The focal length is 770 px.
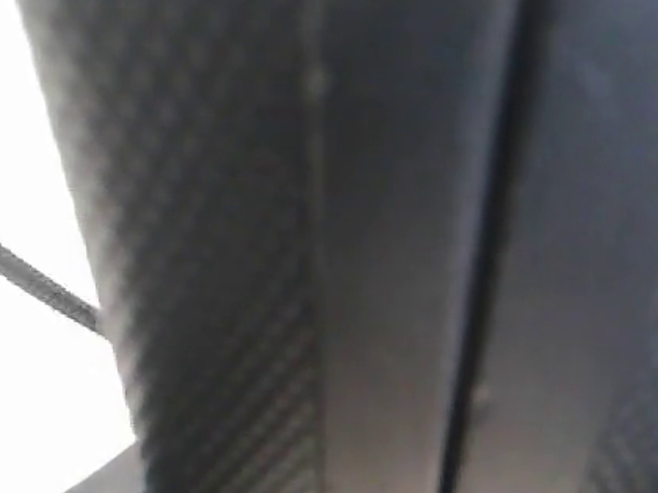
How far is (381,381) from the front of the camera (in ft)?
0.208

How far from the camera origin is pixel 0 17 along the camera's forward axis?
0.403m

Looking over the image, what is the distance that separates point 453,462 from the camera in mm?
69

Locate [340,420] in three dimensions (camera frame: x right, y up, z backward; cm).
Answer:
(0.1, -1.5, -6.7)

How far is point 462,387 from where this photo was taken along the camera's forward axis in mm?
63

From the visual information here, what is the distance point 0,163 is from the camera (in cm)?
33.0

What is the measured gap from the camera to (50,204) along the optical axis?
12.91 inches

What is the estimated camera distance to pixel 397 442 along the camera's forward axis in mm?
68

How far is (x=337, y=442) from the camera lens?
6.8cm

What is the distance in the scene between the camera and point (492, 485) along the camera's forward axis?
0.069 m
